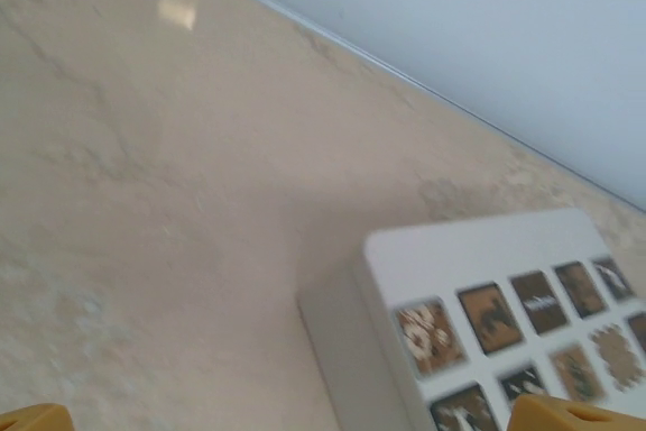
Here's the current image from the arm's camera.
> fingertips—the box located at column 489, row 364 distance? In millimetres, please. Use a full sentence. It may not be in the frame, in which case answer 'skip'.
The distance from the fingertips to the box located at column 489, row 364 is 184mm.
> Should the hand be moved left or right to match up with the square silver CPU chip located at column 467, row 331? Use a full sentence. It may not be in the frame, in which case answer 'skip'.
skip
